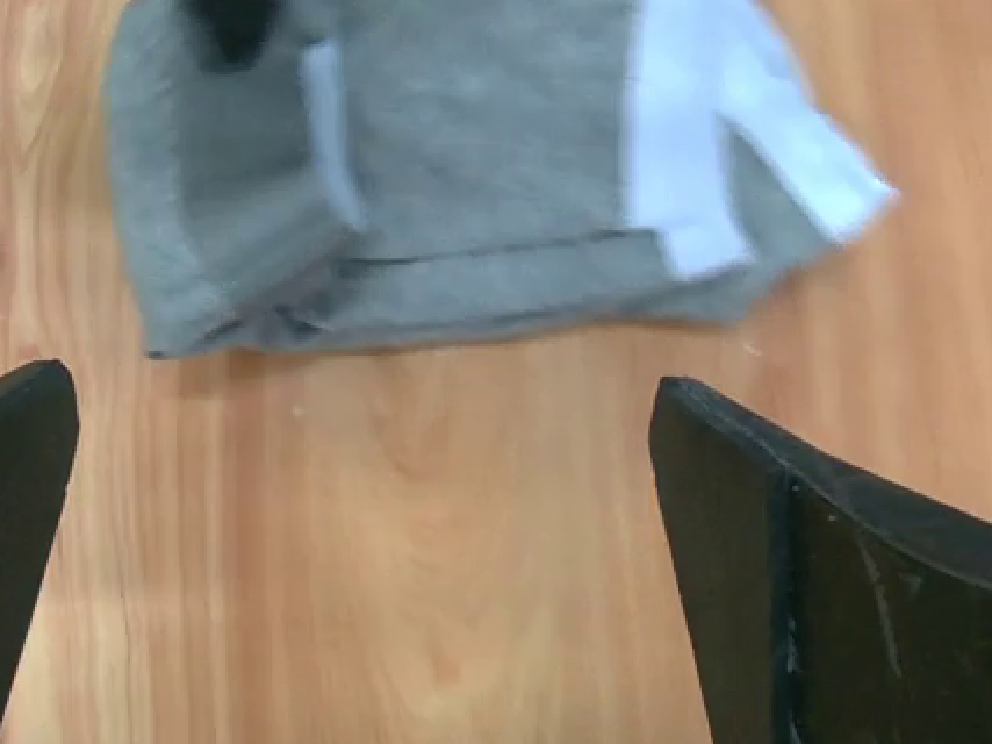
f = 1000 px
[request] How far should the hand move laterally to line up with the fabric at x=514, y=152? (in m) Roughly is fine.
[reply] Right: 0.03 m.
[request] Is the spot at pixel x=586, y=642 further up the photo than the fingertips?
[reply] No.
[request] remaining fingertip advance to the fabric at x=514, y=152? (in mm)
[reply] Roughly 95 mm.
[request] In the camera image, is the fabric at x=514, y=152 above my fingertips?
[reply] Yes.
